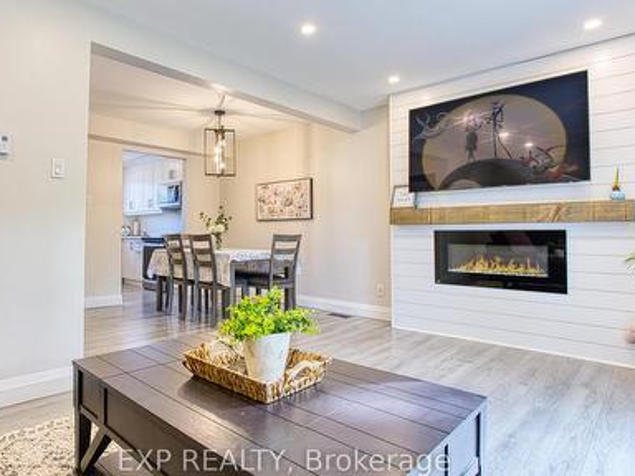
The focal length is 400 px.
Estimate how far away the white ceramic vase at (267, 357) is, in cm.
125.8
